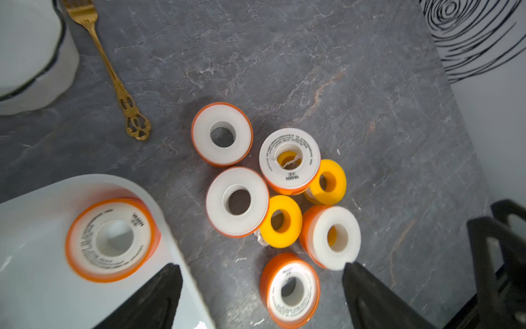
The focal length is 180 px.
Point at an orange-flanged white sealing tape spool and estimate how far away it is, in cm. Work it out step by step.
Pixel: (293, 305)
Edges: (264, 304), (317, 275)
Size in pixels = √((317 − 264)² + (304 − 275)²) = 60 px
Physical size ≈ 7.2 cm
Depth = focal length × physical size / size in pixels = 180 × 7.2 / 60 = 21.6 cm
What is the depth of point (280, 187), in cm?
20.4
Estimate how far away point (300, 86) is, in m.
0.29
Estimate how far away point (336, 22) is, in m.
0.33
